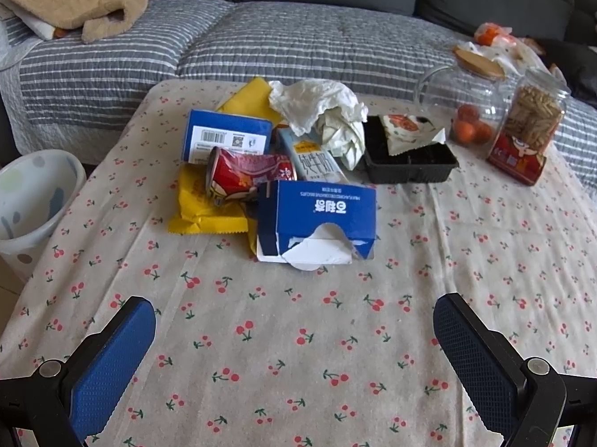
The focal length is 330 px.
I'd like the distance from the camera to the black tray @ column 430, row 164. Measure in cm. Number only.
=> 36.2
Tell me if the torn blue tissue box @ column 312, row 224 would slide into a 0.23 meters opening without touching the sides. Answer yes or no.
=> Yes
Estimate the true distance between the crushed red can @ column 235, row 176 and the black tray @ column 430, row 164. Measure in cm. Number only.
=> 22.5
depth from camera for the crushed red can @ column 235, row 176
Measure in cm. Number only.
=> 29.3
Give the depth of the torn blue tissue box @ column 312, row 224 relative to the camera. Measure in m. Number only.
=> 0.271
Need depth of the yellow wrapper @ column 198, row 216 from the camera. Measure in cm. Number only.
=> 27.4
